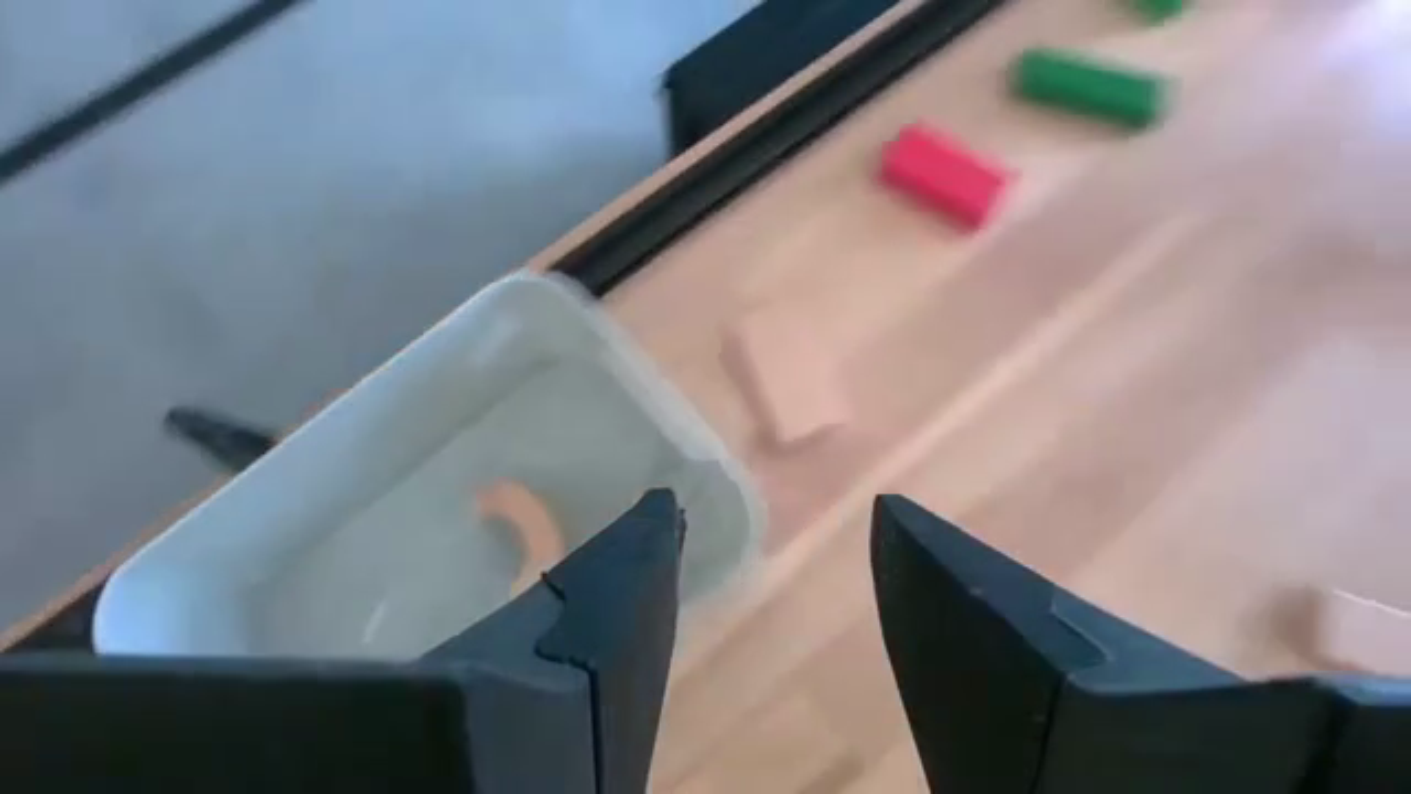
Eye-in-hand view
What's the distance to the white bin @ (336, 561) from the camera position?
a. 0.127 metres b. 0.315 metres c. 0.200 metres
b
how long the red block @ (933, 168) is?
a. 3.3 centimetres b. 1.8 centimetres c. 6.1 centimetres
c
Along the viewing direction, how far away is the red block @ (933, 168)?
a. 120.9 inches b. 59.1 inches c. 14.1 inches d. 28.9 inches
c
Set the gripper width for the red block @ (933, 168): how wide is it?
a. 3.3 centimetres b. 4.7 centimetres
a
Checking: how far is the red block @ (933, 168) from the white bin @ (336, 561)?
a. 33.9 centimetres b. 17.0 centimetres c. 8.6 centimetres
a
